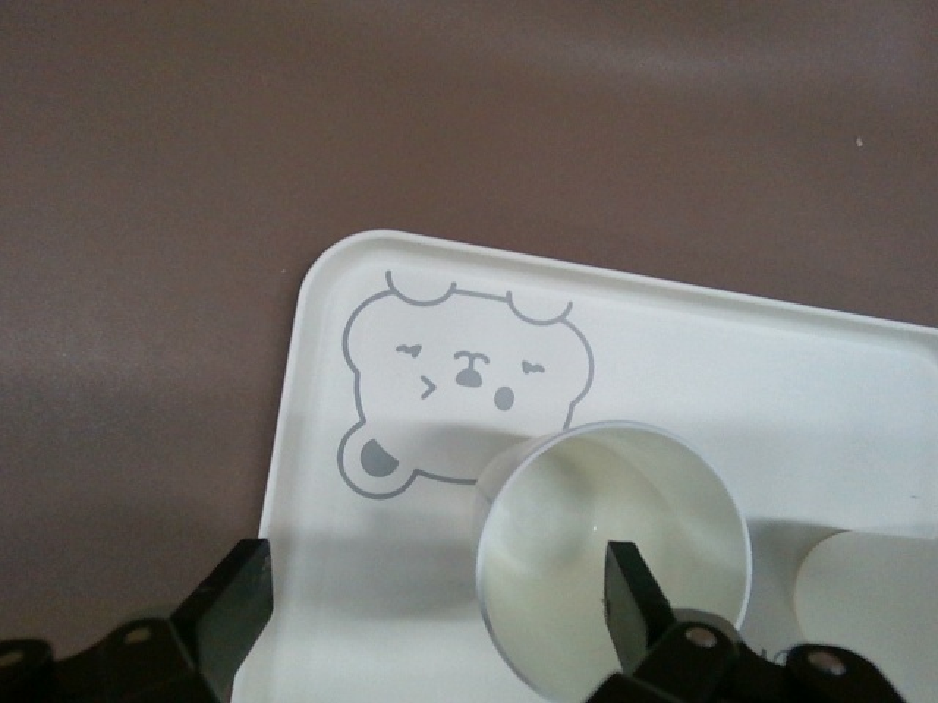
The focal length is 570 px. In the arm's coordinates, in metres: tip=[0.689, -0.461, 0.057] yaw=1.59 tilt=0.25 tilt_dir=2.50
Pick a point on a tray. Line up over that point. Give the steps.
Tray: pixel (441, 293)
Spot straight below the gripper: (424, 533)
Offset right in the picture ≈ 0.008 m
Offset up in the picture ≈ 0.096 m
Picture right, in the arm's axes = (cos(yaw), sin(yaw)) = (cos(1.59), sin(1.59)) = (-0.019, 1.000)
Picture up, in the arm's axes = (-sin(yaw), cos(yaw)) = (-1.000, -0.019)
Move = offset right × picture right + offset up × picture up = 0.008 × (-0.019, 1.000) + 0.096 × (-1.000, -0.019) = (-0.096, 0.006) m
New position = tip + move = (0.689, -0.461) + (-0.096, 0.006) = (0.593, -0.455) m
Length of the move = √((-0.096)² + 0.006²) = 0.096 m
Lined up already (within 0.02 m)? 0.096 ≥ 0.02, so no
